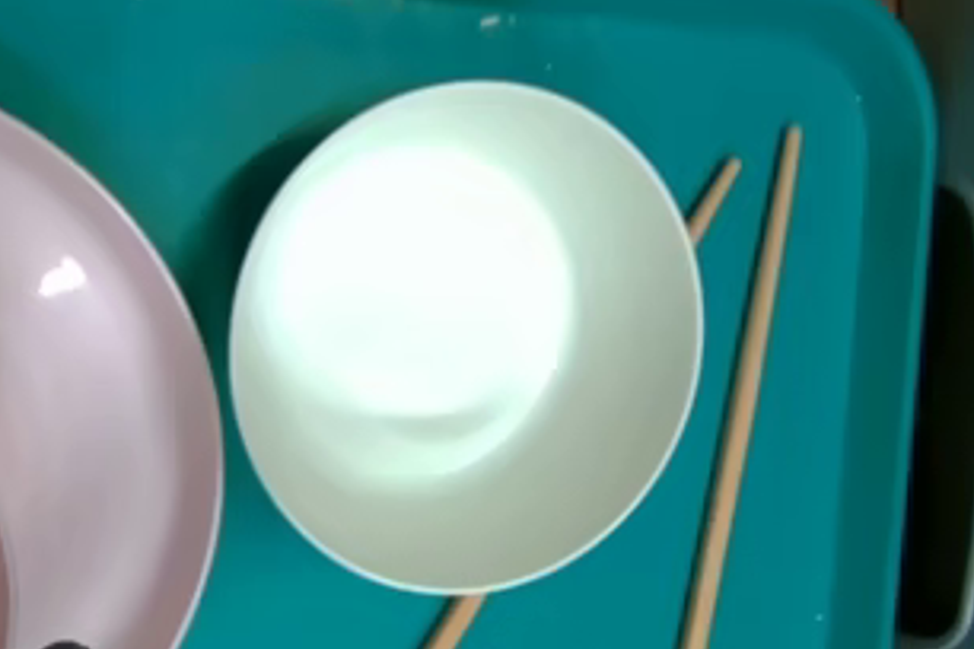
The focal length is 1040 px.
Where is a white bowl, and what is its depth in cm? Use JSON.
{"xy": [463, 332], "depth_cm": 28.6}
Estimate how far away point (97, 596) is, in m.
0.257
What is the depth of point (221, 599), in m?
0.276
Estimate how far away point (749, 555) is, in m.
0.333
